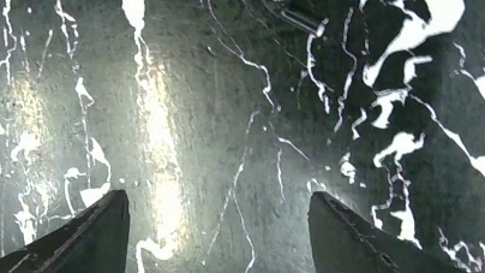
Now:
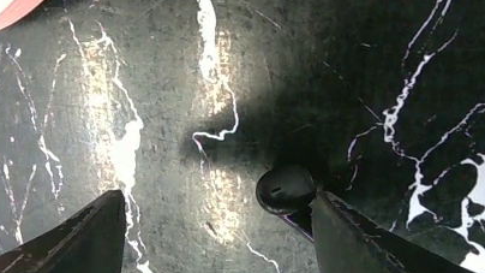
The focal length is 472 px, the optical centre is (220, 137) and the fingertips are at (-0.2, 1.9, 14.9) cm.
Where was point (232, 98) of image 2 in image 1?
out of view
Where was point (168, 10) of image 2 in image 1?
out of view
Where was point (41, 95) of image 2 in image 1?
out of view
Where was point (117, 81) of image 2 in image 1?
out of view
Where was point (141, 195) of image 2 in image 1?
[149, 34]
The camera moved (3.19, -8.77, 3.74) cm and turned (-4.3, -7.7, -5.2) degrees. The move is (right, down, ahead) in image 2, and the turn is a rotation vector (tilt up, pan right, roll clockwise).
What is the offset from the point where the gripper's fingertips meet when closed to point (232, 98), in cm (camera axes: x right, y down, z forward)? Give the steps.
Match in image 1: out of view, so can't triangulate
Estimated depth ≈ 15.2 cm
Right of the camera = (x − centre x) × depth / focal length = (232 − 220) × 15.2 / 472 = 0.4 cm
Down from the camera = (y − centre y) × depth / focal length = (98 − 137) × 15.2 / 472 = -1.3 cm
Offset = (right, down, depth) − fingertips = (0.4, -1.3, 15.2) − (-0.2, 1.9, 14.9) = (0.6, -3.2, 0.3) cm
Would closing now pinch that exact spot? no
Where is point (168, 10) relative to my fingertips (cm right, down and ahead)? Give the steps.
Match in image 1: out of view, so can't triangulate
Estimated depth ≈ 15.1 cm
Right of the camera = (x − centre x) × depth / focal length = (168 − 220) × 15.1 / 472 = -1.7 cm
Down from the camera = (y − centre y) × depth / focal length = (10 − 137) × 15.1 / 472 = -4.1 cm
Offset = (right, down, depth) − fingertips = (-1.7, -4.1, 15.1) − (-0.2, 1.9, 14.9) = (-1.5, -6.0, 0.2) cm
Would closing now pinch that exact spot? no
